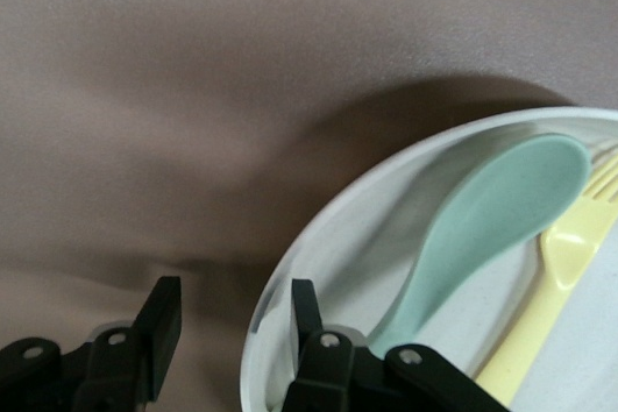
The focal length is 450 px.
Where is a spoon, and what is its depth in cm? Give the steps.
Position in the image: (480, 226)
Endpoints: (399, 291), (579, 141)
Size in pixels = √((579 - 399)² + (291 - 141)²) = 234 px
True size ≈ 7.8 cm
Distance from the camera = focal length · true size / size in pixels = 450 · 7.8 / 234 = 15.0 cm
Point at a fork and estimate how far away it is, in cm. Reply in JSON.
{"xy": [567, 255], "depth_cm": 17.6}
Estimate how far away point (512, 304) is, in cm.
18.8
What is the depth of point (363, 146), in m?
0.162
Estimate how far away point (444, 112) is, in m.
0.161
